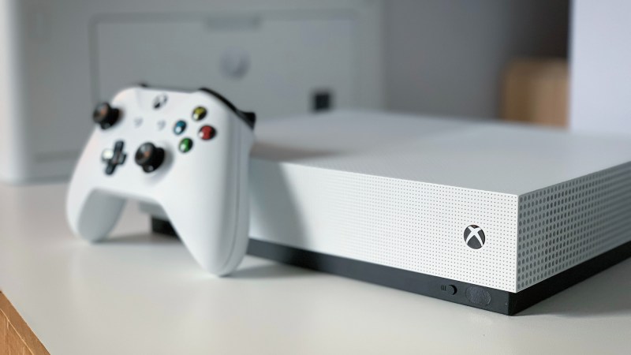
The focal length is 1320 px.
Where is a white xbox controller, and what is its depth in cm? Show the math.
Pixel: (169, 170)
Edge pixels: (88, 142), (248, 197)
Span in pixels = sqrt((248 - 88)^2 + (197 - 142)^2) = 169 px
Physical span ≈ 13.2 cm
Depth = focal length * physical span / span in pixels = 1320 * 13.2 / 169 = 103.1 cm
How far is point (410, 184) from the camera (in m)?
0.97
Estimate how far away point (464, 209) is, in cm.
94.1
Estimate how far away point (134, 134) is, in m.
1.08
